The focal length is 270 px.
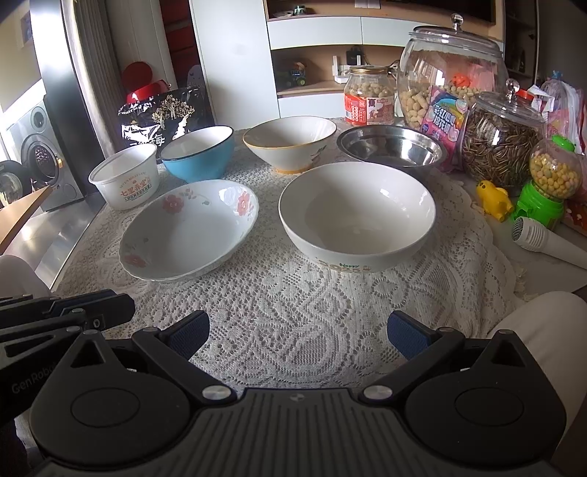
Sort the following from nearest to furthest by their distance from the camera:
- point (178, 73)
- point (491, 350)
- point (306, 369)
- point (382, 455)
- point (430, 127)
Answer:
point (382, 455) → point (491, 350) → point (306, 369) → point (430, 127) → point (178, 73)

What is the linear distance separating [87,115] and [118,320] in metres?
1.666

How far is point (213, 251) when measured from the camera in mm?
324

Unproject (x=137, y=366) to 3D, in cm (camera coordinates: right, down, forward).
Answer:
(-5.3, 3.9, 7.2)

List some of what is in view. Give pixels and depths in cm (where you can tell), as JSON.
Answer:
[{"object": "steel bowl", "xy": [390, 146], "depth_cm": 42.4}, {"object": "white microphone", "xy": [546, 240]}, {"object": "large white bowl", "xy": [357, 214], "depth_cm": 33.6}, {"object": "white tub", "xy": [125, 176], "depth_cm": 38.0}, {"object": "blue bowl", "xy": [197, 152]}, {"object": "yellow duck toy", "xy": [492, 199], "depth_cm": 31.1}]

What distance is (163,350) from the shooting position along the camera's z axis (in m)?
0.071

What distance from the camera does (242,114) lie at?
1664 millimetres

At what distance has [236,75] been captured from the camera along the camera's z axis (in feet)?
4.822

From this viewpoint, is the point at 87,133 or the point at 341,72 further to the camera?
the point at 341,72

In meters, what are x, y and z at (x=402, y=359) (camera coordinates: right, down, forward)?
(0.089, 0.095, 0.206)

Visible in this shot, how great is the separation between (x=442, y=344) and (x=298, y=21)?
1.818 m

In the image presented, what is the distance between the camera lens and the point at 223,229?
347 mm

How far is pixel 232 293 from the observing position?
0.279 metres

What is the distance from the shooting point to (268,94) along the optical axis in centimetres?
157.8

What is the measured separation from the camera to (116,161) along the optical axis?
45.8cm

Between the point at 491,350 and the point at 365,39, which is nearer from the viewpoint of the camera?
the point at 491,350

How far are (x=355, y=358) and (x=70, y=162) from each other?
2009mm

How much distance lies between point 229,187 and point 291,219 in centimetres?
13.8
